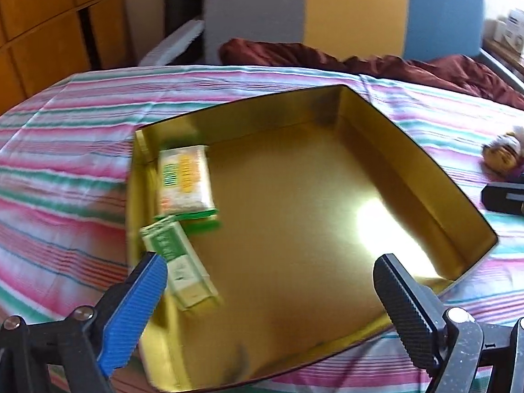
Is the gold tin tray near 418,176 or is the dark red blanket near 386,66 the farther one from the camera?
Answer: the dark red blanket
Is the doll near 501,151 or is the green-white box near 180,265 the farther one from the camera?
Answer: the doll
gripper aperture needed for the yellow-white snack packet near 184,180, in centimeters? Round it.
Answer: Just about 6 centimeters.
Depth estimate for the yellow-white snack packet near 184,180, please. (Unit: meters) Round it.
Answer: 0.27 meters or so.
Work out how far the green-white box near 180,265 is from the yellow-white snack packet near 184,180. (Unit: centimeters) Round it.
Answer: Close to 10 centimeters.
